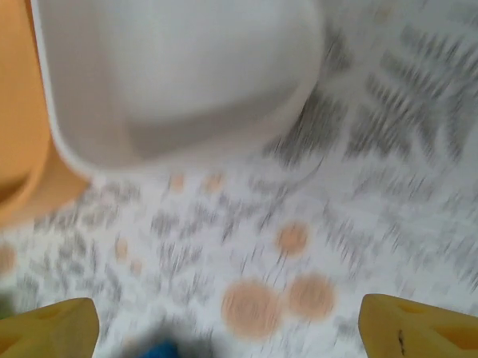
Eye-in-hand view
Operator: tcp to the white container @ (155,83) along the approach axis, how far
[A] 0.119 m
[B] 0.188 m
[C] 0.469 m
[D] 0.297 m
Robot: [B] 0.188 m
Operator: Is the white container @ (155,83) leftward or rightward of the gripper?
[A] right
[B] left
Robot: [B] left
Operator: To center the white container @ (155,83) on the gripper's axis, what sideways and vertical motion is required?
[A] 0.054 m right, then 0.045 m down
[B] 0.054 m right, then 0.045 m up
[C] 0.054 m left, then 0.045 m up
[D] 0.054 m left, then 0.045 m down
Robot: [C] 0.054 m left, then 0.045 m up
